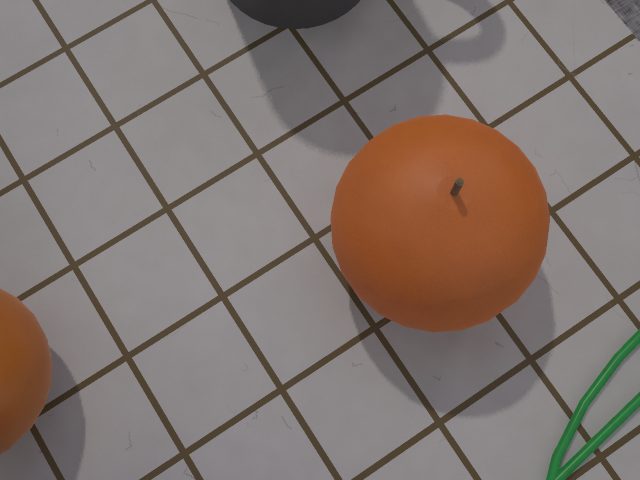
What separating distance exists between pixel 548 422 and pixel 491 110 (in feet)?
0.420

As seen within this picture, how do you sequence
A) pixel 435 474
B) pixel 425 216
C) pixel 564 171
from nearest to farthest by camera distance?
1. pixel 425 216
2. pixel 435 474
3. pixel 564 171

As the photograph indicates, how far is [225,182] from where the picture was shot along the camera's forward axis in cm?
31.3

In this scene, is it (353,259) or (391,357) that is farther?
(391,357)

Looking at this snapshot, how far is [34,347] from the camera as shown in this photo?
0.259m

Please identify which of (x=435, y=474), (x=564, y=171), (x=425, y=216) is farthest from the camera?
(x=564, y=171)

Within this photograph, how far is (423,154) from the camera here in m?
0.243

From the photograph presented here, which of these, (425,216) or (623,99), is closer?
(425,216)

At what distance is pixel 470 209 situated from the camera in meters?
0.237

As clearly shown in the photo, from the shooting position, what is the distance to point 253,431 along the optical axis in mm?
288

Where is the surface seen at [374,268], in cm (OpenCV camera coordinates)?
(1.8, 0.9, 24.7)

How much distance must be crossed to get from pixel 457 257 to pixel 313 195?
9.0cm

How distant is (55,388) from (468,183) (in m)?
0.174

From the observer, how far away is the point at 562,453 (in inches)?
11.10

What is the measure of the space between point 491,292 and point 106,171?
0.542 feet

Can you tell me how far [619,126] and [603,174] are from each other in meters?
0.023

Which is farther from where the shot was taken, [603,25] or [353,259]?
[603,25]

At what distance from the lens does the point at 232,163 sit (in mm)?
315

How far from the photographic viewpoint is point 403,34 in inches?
12.99

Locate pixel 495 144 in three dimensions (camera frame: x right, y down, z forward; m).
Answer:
(0.057, -0.031, 0.249)

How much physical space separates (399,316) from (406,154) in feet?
0.178

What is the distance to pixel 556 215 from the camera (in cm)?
30.9

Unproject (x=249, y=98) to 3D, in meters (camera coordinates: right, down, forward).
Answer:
(-0.030, -0.060, 0.323)
